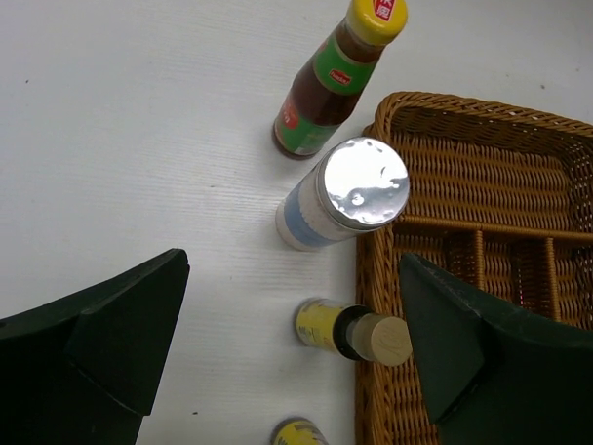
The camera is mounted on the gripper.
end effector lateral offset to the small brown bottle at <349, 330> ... 3.4 centimetres to the right.
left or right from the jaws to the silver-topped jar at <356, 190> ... Right.
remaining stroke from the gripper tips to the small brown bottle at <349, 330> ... 1.6 centimetres.
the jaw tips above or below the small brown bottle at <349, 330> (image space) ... Above.
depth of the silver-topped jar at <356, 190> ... 22.9 centimetres.
